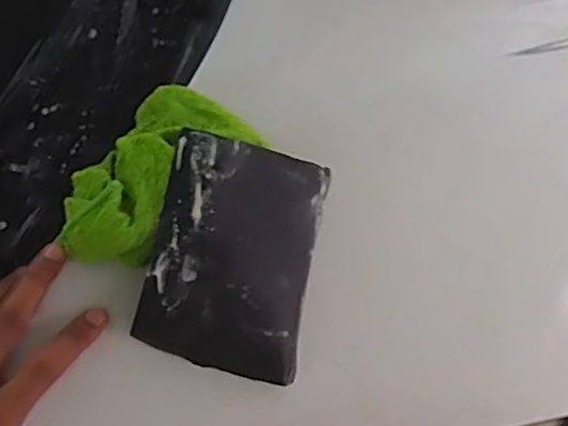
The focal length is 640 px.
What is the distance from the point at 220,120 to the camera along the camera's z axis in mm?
394

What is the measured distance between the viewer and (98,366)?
390 millimetres

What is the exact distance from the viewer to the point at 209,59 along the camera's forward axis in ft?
1.395

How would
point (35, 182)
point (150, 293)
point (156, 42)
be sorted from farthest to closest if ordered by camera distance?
point (156, 42), point (35, 182), point (150, 293)

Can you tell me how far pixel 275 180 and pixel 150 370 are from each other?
0.146 metres

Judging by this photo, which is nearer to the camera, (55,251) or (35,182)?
(55,251)

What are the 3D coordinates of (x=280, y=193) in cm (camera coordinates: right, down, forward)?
(-0.2, -1.2, 38.5)

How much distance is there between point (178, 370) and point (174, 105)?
171mm

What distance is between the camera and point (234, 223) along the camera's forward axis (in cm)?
37.0

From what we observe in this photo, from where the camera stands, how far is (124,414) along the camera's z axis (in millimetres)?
405

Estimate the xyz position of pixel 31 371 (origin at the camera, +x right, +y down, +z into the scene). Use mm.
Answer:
(-137, 86, 347)

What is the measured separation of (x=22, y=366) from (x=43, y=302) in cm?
3.8

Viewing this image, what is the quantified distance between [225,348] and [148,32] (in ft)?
0.808

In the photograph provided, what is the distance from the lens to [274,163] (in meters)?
0.383

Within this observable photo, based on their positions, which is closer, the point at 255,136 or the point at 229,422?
the point at 255,136

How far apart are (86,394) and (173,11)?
0.286m

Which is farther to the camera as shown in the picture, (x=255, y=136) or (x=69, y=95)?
(x=69, y=95)

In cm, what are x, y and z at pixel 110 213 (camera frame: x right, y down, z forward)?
(-9.6, 0.0, 35.4)

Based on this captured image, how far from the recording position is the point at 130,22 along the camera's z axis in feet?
1.552

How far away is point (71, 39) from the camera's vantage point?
1.438ft

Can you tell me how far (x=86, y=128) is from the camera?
447 mm

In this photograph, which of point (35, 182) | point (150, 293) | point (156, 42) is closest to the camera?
point (150, 293)

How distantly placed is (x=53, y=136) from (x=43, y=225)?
0.200ft
